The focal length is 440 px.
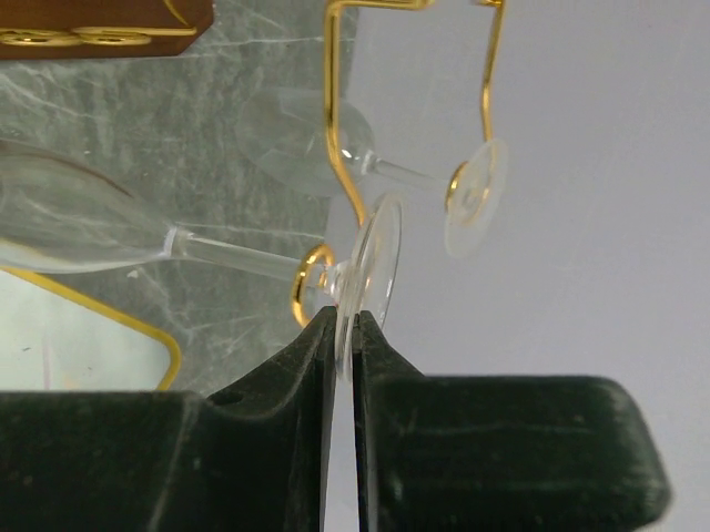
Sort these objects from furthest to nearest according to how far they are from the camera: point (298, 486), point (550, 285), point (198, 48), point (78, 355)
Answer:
point (550, 285) > point (198, 48) > point (78, 355) > point (298, 486)

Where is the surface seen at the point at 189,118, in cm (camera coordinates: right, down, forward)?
(-15.1, -12.5, 37.5)

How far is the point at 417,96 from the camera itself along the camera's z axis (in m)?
0.46

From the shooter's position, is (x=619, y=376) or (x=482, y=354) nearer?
(x=619, y=376)

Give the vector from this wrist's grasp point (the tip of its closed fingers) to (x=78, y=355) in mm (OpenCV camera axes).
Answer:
(-170, 39, 112)

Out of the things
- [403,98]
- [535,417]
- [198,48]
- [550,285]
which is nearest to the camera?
[535,417]

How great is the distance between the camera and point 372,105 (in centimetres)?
49.5

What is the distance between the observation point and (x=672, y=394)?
1.196 ft

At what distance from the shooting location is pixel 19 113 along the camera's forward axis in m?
0.28

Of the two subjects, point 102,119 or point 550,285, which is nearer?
point 102,119

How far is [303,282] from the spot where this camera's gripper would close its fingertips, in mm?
21

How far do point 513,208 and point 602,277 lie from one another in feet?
0.33

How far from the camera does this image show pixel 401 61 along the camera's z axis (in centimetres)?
46.0

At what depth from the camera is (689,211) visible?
33.3cm

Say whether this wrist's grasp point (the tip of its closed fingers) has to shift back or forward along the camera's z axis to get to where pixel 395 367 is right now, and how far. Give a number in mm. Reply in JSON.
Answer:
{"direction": "back", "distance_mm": 58}

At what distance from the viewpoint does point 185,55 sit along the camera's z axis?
1.152 feet

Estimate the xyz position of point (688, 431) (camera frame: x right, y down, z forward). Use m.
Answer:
(0.273, 0.142, 0.363)

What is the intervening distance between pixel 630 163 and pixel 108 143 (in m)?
0.41

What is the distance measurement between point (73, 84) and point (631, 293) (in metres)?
0.46

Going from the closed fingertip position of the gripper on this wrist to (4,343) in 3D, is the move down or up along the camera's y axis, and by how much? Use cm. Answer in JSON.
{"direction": "down", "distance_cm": 2.9}

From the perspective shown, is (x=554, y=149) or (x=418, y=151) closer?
(x=554, y=149)

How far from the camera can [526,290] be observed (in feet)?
1.41

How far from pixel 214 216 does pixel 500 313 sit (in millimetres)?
308

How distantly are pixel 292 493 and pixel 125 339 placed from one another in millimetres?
253

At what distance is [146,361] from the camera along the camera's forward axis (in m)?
0.28

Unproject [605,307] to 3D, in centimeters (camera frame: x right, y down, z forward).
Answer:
(21.5, 4.0, 38.6)

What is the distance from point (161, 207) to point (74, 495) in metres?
0.40
